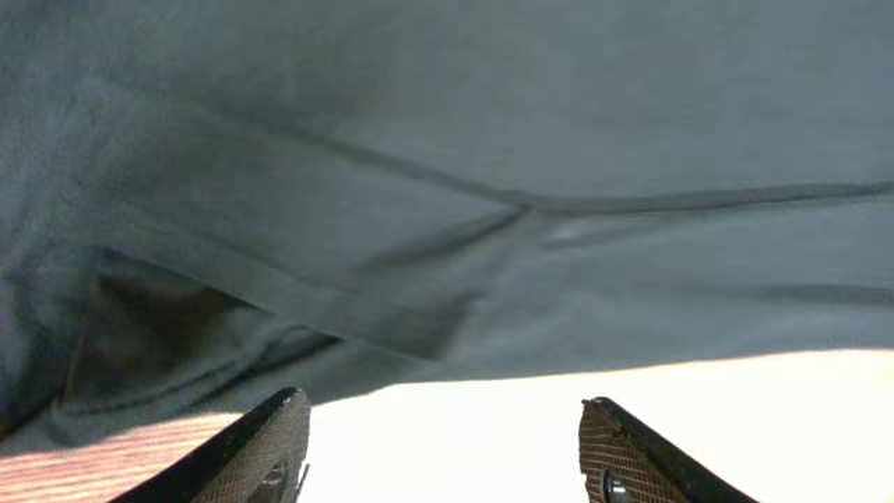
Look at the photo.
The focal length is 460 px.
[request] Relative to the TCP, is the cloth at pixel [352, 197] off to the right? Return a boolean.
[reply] False
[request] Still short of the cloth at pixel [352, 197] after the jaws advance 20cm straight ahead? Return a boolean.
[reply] False
